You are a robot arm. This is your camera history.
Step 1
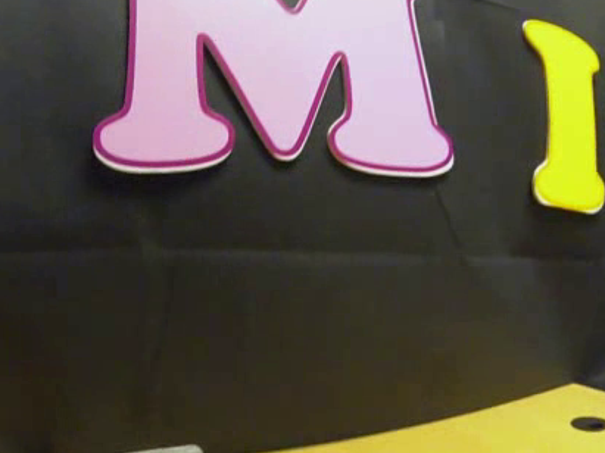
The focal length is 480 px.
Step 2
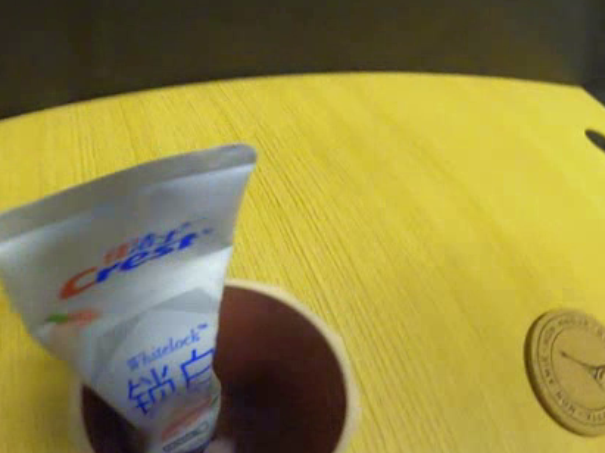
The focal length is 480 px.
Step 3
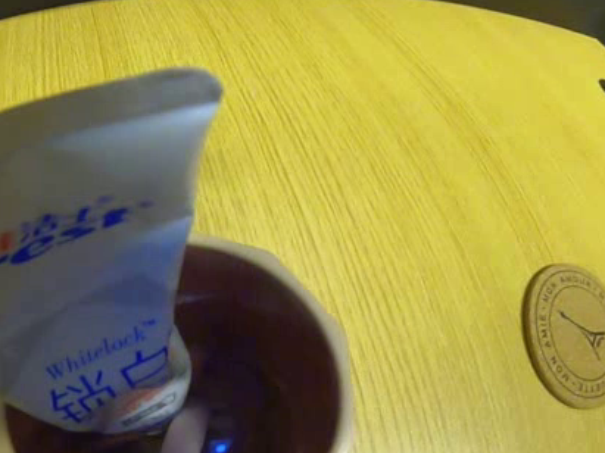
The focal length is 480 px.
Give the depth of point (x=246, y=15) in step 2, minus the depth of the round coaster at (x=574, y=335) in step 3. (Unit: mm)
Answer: 89 mm.
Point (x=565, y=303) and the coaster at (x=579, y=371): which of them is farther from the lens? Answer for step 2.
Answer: Point (x=565, y=303).
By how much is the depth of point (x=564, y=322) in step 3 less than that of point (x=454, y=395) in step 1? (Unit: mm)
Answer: 292 mm.
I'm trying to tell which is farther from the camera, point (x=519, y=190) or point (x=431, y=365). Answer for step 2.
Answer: Point (x=519, y=190).
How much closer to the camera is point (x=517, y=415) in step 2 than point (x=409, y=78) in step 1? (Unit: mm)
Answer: 255 mm.
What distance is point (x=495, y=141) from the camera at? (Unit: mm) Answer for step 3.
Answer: 309 mm.
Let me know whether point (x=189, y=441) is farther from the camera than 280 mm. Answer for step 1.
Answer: Yes.
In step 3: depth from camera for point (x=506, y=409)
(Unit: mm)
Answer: 204 mm.
